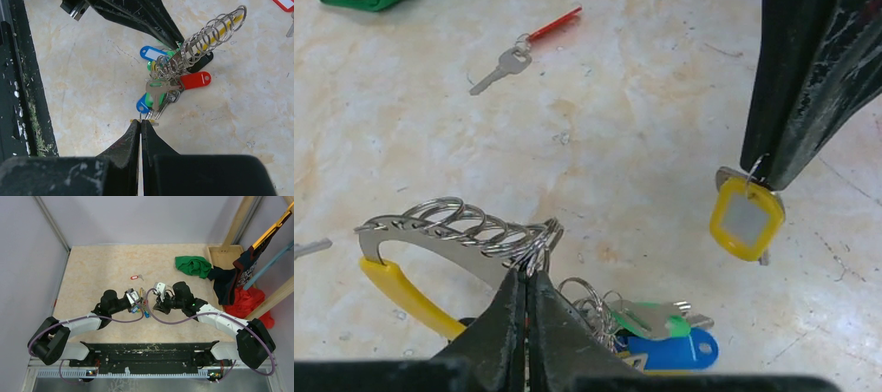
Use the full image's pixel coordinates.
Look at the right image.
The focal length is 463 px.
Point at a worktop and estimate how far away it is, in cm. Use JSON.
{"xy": [650, 105], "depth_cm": 30.3}
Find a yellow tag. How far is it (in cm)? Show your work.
Pixel: (748, 222)
Edges: (715, 205), (777, 230)
Span in the image = sqrt((777 - 715)**2 + (230 - 205)**2) = 67 px
Physical span ~ 2.1 cm
Depth = focal length * physical span / span in the image = 463 * 2.1 / 67 = 14.5 cm
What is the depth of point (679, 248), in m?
0.257
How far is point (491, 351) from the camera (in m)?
0.088
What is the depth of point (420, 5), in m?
0.412
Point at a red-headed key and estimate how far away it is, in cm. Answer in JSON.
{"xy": [523, 49], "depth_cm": 35.3}
